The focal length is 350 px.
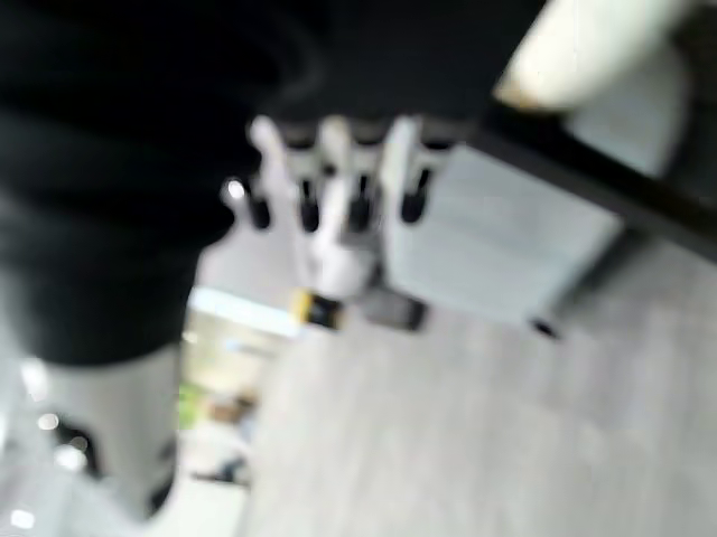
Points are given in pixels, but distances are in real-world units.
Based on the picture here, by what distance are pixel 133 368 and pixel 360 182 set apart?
4.51 inches

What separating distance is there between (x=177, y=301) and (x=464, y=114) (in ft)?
0.280

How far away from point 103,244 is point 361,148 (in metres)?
0.098

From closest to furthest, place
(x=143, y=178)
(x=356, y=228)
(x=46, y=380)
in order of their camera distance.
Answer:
(x=143, y=178), (x=46, y=380), (x=356, y=228)

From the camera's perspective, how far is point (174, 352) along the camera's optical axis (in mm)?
116

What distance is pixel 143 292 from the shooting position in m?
0.076

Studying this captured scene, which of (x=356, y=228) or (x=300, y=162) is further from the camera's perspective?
(x=356, y=228)

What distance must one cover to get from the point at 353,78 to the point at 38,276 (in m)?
0.073

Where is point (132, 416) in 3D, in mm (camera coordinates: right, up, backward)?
(-72, -45, -122)

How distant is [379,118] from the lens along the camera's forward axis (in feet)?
0.285

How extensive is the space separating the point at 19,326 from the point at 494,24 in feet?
0.376

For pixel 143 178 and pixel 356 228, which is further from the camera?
pixel 356 228

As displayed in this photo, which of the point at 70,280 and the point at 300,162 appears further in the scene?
the point at 300,162

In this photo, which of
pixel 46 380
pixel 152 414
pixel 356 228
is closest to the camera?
pixel 46 380

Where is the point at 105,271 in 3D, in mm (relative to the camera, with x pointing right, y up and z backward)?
(-45, 3, -68)

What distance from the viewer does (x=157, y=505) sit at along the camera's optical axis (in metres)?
0.154

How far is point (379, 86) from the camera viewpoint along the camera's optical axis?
7.7cm

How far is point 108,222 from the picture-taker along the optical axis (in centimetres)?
6.2

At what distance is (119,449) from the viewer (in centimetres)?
12.7

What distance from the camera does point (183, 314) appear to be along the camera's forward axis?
0.361 feet

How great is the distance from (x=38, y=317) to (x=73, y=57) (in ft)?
0.172

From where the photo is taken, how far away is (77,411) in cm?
11.1

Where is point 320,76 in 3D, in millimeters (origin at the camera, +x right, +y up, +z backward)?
(-4, 42, -72)
